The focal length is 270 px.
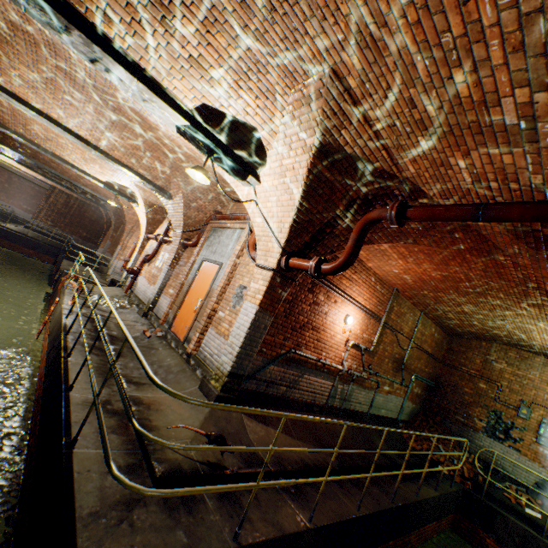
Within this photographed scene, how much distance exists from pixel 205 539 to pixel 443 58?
4828mm

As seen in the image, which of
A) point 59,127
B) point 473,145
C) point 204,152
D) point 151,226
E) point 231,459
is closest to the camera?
point 473,145

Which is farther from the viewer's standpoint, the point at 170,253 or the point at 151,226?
the point at 151,226

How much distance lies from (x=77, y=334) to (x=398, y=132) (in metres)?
7.35

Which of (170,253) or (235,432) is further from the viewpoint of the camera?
(170,253)

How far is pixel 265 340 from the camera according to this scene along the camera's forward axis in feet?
18.2

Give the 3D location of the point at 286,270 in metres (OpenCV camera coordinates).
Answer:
(0.23, -0.07, 5.01)

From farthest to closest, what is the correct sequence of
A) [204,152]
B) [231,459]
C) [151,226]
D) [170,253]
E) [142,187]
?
[151,226], [142,187], [170,253], [204,152], [231,459]

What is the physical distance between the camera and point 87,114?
639cm

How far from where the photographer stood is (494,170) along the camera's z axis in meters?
3.08

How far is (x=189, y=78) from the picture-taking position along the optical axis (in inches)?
140

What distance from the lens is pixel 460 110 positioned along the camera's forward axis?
8.59 feet

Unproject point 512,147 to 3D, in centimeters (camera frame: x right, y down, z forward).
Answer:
(234, -124, 269)

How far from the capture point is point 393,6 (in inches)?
83.1

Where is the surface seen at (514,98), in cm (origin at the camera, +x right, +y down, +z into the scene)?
(198, -145, 226)

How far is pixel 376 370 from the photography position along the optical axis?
8.43 meters

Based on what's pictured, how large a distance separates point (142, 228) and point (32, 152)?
6.53 metres

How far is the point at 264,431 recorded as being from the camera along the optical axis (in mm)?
5031

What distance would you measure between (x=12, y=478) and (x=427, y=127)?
6.83 meters

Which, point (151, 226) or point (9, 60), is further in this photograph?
point (151, 226)

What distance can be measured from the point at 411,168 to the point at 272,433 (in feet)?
16.4

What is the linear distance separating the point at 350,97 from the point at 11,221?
3629 cm

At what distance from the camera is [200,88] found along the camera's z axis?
366cm
